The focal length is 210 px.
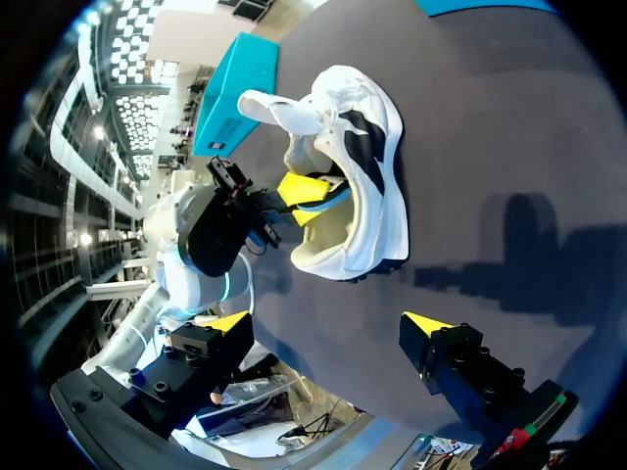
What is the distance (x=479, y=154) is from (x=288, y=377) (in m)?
2.640

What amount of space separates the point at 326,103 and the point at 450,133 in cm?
13.7

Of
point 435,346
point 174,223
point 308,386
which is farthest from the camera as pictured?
point 308,386

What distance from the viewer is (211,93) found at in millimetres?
573

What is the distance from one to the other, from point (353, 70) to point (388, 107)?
0.234 ft

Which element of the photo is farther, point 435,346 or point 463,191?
point 463,191

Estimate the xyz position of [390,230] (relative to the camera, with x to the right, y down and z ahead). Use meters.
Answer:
(0.065, -0.010, 0.205)

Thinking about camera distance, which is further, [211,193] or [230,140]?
[230,140]

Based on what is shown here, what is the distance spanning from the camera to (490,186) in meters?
0.152

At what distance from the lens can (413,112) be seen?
0.651 ft

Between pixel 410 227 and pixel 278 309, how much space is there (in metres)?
0.352

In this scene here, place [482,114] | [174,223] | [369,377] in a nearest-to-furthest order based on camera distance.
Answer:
1. [482,114]
2. [174,223]
3. [369,377]

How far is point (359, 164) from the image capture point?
17.1 cm

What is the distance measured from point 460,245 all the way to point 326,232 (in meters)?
0.140

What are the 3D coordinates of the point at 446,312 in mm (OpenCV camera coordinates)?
(133, 81, 193)

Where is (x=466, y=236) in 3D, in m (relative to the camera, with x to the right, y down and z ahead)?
(0.142, -0.004, 0.175)

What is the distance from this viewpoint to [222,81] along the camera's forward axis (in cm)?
52.8

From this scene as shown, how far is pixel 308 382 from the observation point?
176.3 cm

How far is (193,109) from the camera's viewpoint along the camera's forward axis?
566.0 cm

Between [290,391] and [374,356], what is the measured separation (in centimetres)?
254.4

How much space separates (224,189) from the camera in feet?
0.619

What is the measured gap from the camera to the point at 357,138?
0.592 ft

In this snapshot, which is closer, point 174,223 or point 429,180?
point 429,180
